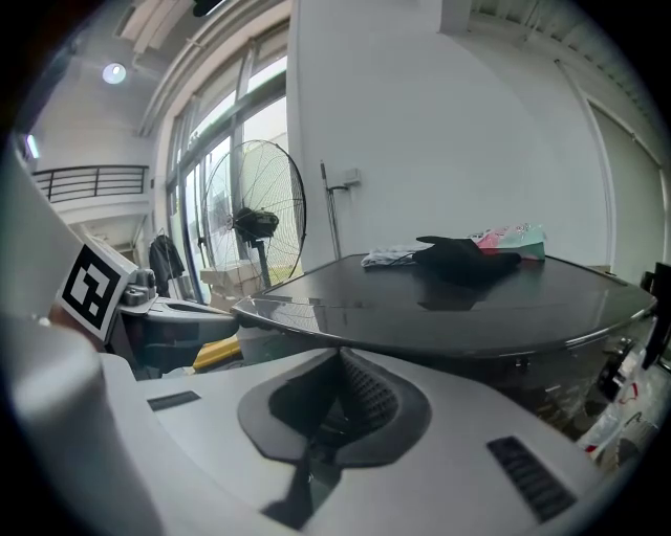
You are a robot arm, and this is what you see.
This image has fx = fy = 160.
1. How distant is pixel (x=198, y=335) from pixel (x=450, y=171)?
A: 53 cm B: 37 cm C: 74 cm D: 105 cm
D: 105 cm
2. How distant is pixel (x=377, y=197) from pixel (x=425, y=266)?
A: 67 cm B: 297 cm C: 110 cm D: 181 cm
A: 67 cm
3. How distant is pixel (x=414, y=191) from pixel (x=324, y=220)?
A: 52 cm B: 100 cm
A: 52 cm
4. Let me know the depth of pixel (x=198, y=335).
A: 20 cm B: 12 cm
B: 12 cm
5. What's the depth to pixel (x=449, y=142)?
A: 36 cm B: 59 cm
B: 59 cm
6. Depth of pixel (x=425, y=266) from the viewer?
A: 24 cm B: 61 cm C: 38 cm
A: 24 cm
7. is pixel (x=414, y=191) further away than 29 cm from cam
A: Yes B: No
A: Yes
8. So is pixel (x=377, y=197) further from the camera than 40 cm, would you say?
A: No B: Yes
B: Yes
